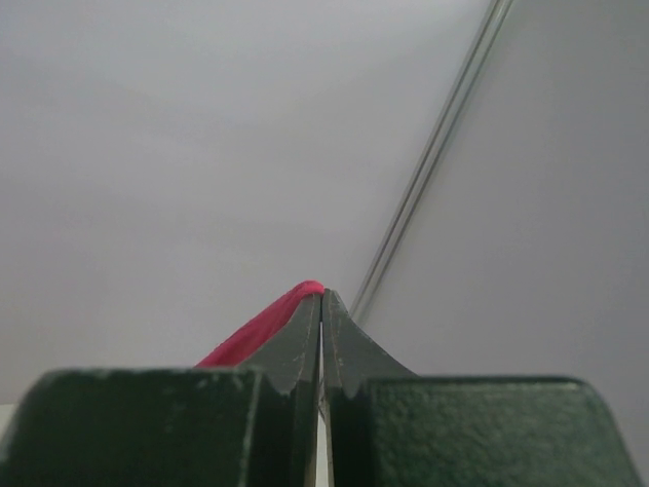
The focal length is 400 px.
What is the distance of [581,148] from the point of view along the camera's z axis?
58.2 cm

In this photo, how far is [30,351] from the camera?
0.64 metres

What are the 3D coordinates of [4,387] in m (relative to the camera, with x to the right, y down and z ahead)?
(-0.525, 0.237, 0.648)

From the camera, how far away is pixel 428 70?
2.330 ft

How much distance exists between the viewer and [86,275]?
2.028ft

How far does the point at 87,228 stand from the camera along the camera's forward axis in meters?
0.59

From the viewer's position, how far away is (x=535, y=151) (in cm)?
63.7

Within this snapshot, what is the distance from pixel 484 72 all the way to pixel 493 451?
82.1cm

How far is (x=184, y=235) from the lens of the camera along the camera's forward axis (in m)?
0.66

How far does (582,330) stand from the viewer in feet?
1.81

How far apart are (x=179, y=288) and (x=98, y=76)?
1.145 ft

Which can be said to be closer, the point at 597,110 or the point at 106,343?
the point at 597,110

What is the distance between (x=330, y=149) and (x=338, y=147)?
0.63 inches

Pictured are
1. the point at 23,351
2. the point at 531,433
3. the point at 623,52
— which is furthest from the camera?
the point at 23,351

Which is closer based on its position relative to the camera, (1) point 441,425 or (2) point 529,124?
(1) point 441,425

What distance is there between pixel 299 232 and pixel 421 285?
26.2cm

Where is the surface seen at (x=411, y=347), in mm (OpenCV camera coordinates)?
(173, 208, 793)

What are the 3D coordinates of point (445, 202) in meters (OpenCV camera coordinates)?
(0.231, -0.078, 0.768)

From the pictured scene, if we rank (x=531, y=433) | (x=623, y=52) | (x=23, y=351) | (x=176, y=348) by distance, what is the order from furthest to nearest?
(x=176, y=348) > (x=23, y=351) > (x=623, y=52) > (x=531, y=433)

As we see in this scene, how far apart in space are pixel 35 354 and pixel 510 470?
800 millimetres

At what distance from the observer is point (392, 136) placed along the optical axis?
2.440 ft

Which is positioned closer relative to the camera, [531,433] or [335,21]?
[531,433]

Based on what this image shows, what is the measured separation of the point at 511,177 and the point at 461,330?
10.83 inches
